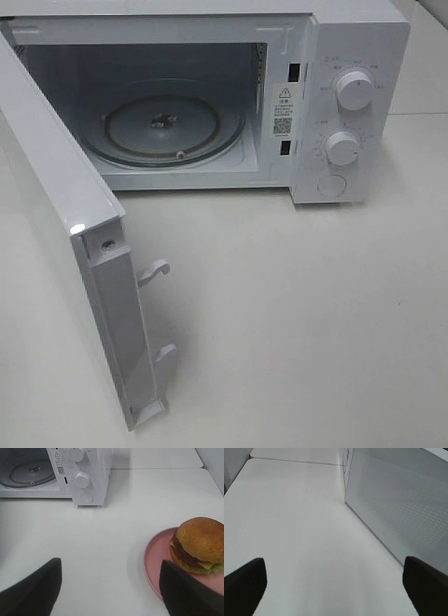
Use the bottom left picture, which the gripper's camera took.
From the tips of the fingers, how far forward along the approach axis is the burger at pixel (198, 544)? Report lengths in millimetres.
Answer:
about 179 mm
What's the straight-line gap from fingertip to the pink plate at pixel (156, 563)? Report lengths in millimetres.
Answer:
about 289 mm
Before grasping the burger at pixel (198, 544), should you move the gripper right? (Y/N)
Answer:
Y
